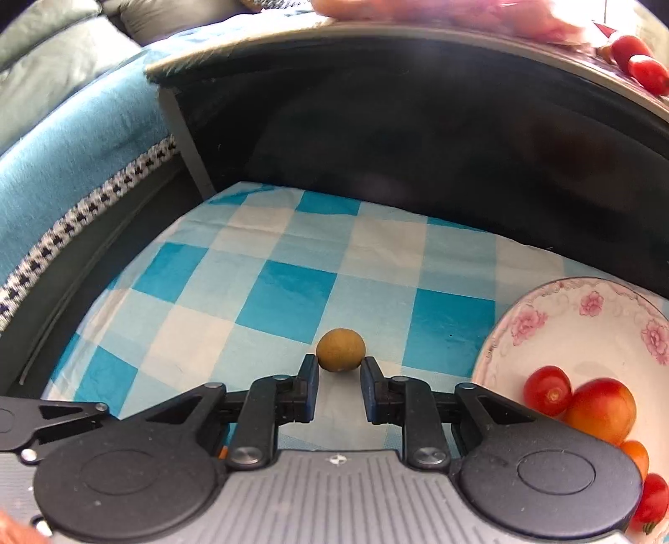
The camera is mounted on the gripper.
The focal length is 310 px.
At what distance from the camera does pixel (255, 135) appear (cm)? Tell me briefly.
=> Pixel (255, 135) appears at a camera distance of 24.1 cm.
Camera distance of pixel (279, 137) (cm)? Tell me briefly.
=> Pixel (279, 137) appears at a camera distance of 23.3 cm.
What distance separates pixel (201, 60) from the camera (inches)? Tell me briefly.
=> The z-distance from the camera to pixel (201, 60) is 6.8 in.
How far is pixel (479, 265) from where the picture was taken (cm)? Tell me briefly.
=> Pixel (479, 265) lies at roughly 20.5 cm from the camera.
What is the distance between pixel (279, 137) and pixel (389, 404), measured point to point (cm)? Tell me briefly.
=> Taking depth into account, pixel (279, 137) and pixel (389, 404) are 22.4 cm apart.
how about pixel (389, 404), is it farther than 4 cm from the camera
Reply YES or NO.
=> YES
